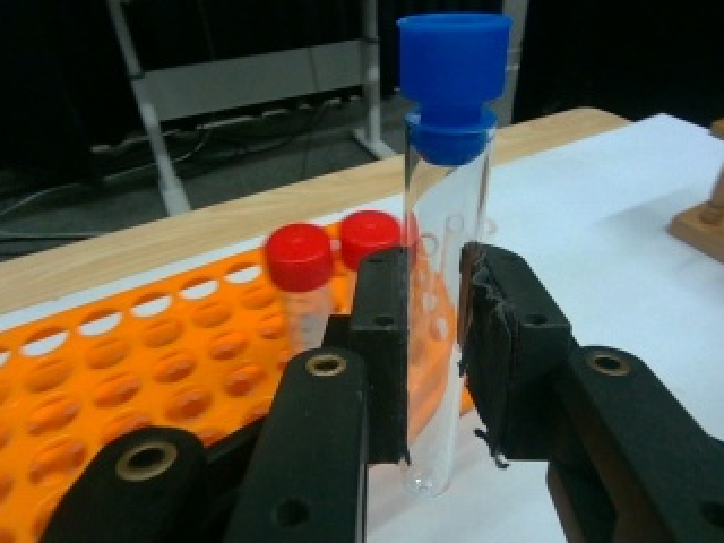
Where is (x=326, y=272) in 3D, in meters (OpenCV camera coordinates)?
(-0.010, 0.000, 0.144)

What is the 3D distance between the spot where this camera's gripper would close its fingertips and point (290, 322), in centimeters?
6.0

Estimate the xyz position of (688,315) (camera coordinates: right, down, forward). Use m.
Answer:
(0.197, 0.027, 0.282)

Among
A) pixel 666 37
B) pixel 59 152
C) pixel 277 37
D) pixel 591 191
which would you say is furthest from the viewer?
pixel 277 37

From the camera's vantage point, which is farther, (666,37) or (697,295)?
(666,37)

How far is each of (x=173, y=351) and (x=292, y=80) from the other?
1641 millimetres

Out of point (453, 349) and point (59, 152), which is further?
point (59, 152)

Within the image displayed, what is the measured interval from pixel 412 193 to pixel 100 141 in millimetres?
2145

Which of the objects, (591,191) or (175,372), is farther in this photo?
(591,191)

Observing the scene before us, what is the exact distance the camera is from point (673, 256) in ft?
1.076

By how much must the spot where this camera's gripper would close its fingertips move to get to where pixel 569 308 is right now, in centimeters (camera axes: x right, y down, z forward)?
(11.0, 1.5, 17.9)

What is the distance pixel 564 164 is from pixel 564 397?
41.6 centimetres

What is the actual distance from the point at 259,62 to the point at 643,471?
1738mm

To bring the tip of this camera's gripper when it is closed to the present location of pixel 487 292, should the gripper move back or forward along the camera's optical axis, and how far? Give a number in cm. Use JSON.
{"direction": "back", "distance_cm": 3.0}

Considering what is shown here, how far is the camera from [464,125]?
2.46 inches

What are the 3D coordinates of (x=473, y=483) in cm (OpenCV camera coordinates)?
(4.9, 9.2, 21.0)

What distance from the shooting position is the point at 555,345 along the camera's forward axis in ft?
0.237

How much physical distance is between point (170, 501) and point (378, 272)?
54 mm

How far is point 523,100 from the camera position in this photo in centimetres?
147.5

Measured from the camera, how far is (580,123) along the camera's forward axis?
1.832 ft

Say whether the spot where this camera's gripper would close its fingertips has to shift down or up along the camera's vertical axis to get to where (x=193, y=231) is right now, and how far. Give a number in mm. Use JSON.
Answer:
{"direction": "up", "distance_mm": 40}

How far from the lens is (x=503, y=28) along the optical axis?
0.057 m

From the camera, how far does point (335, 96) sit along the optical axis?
2222mm

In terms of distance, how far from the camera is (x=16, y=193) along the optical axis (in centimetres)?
172.8

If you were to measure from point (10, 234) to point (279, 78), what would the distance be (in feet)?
3.143

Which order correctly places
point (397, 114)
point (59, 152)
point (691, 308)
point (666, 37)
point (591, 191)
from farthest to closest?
point (397, 114) → point (59, 152) → point (666, 37) → point (591, 191) → point (691, 308)

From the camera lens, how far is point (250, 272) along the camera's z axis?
26.0cm
